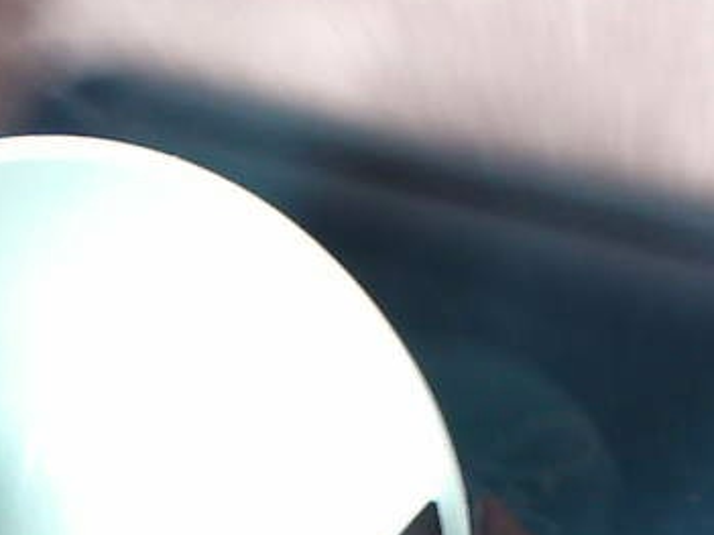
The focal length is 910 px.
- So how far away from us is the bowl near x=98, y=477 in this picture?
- 7.0 inches, roughly.
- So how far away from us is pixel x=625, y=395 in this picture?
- 7.9 inches, roughly.
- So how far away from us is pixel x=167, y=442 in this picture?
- 6.8 inches, roughly.
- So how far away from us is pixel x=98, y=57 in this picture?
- 10.6 inches, roughly.
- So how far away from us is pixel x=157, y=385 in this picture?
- 6.8 inches, roughly.
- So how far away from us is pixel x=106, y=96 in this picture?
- 10.4 inches, roughly.
